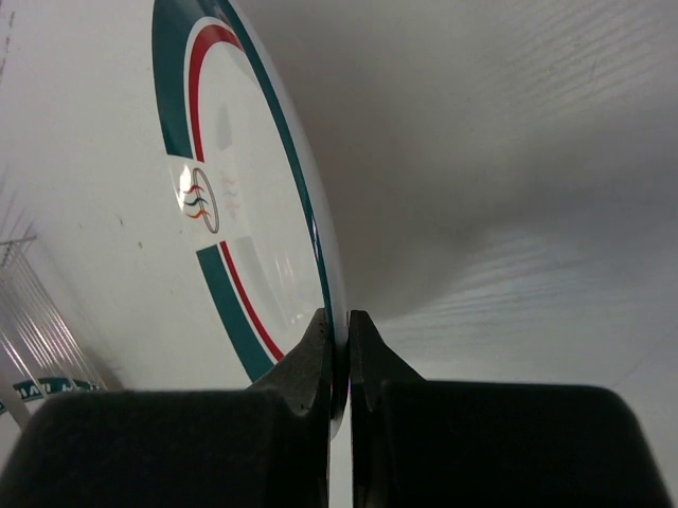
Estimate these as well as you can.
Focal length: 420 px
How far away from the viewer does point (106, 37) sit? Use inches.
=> 10.1
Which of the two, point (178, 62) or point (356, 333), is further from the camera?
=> point (178, 62)
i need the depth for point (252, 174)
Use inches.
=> 8.5
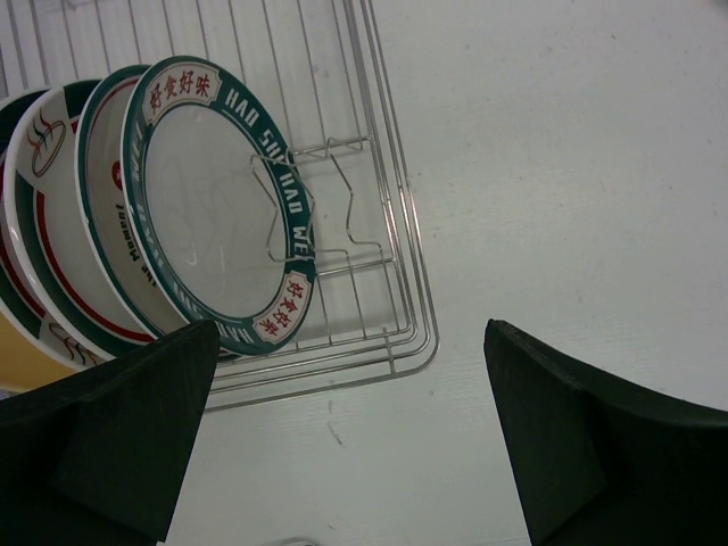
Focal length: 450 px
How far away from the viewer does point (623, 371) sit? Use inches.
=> 15.6
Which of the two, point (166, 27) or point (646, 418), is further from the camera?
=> point (166, 27)
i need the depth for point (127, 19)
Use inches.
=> 16.2
